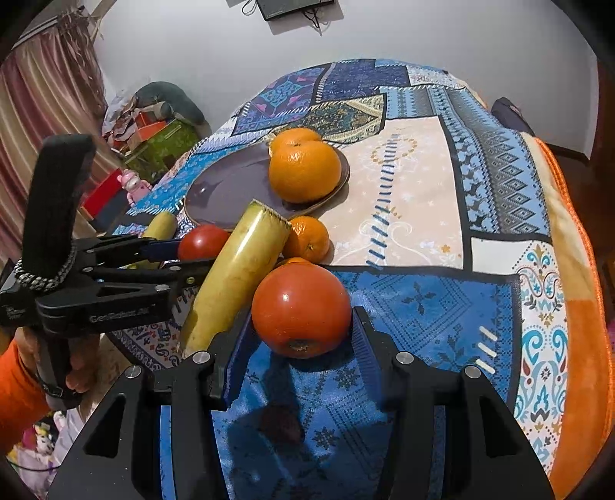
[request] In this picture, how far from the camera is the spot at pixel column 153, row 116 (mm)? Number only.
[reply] 1211
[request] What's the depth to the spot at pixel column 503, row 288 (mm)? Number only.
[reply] 109
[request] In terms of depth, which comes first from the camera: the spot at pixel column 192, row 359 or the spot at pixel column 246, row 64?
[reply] spot at pixel column 192, row 359
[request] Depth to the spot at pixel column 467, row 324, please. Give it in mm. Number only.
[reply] 110
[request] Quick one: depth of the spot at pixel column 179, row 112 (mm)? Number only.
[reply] 1281
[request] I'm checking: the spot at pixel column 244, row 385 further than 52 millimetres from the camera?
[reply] yes
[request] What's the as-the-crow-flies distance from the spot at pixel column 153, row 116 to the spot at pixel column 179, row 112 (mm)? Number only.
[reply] 190
